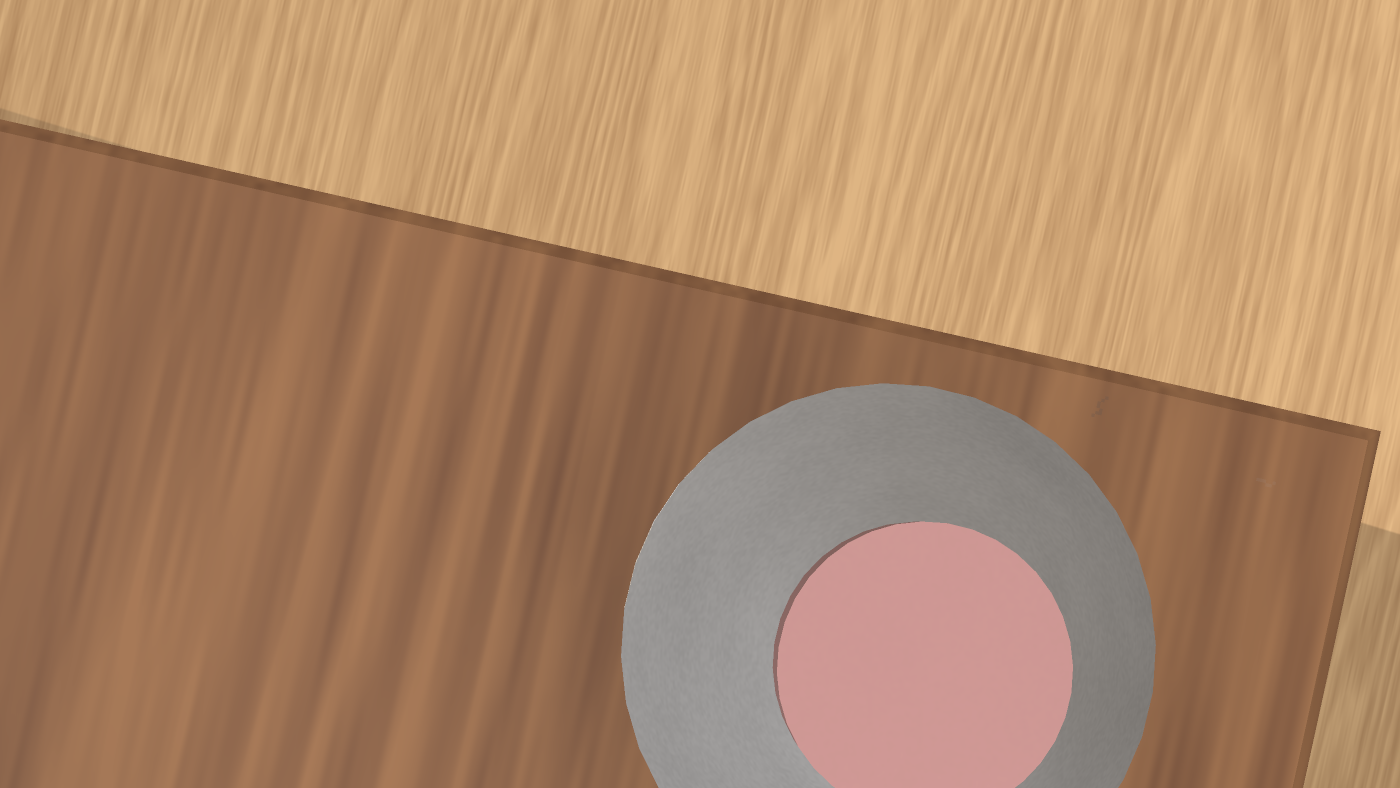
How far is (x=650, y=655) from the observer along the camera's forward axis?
41.0 cm

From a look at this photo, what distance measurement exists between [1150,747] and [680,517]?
157 mm

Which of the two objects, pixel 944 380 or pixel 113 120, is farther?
pixel 113 120

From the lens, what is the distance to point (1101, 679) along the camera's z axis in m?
0.401

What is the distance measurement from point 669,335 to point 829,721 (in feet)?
0.633

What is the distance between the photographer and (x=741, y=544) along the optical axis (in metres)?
0.399

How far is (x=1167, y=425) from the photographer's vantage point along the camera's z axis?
54.9 centimetres

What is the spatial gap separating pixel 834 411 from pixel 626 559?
5.45 inches

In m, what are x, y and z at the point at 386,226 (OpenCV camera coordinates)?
(-0.048, -0.026, 0.548)

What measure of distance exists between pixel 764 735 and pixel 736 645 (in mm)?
10

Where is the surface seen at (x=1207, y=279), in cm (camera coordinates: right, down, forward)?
(18.9, -4.3, 132.8)

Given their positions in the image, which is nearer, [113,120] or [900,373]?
[900,373]

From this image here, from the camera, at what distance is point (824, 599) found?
361 millimetres

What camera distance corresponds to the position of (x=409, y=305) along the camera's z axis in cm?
54.8

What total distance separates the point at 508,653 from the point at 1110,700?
160 millimetres

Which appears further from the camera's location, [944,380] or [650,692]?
[944,380]

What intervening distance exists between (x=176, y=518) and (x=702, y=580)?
0.542 ft

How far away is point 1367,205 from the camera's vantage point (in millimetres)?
1330

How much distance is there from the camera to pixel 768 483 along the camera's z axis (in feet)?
1.325

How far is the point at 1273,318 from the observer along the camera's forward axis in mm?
1328

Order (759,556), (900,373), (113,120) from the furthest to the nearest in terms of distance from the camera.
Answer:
(113,120)
(900,373)
(759,556)

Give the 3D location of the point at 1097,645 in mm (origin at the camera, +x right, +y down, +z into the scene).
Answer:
(45, 28, 400)

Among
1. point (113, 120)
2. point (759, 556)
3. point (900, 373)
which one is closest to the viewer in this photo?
point (759, 556)
